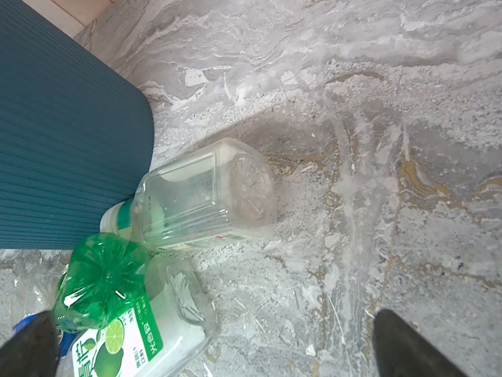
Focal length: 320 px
Should the camera pan right to bring the flat-sided bottle located at 126,360 to the centre of the shot?
Answer:
No.
If the crumpled green bottle located at 100,281 must end up exactly halfway across the photo, which way does it travel, left or right?
Answer:
Right.
Is 'go right' good advice for getting the gripper to the crumpled green bottle located at 100,281, judging by the camera view?
Answer:
No.
